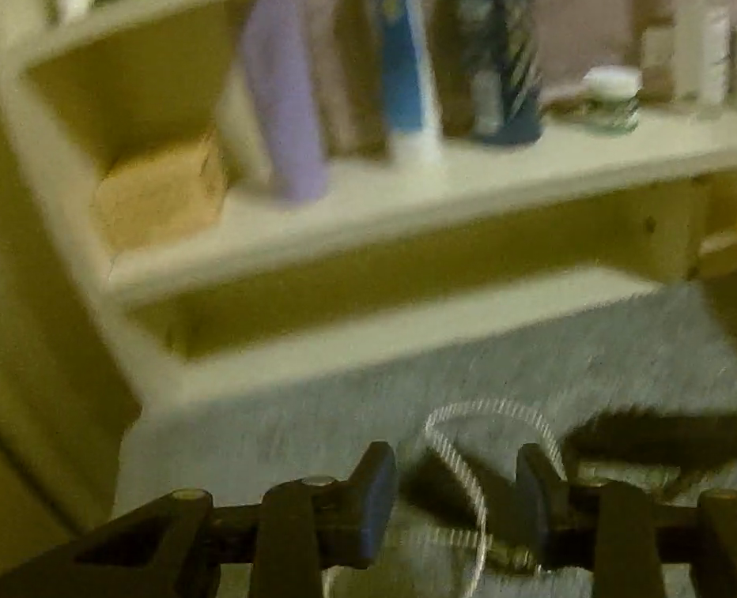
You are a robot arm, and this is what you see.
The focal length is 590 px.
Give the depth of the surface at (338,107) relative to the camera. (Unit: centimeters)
31.2 cm
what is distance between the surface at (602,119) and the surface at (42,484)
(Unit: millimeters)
483 mm
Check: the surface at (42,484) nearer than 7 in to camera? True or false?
false
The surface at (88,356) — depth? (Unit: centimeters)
41.6 cm
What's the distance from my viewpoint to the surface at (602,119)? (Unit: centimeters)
29.7 cm
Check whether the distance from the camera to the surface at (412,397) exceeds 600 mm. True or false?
false
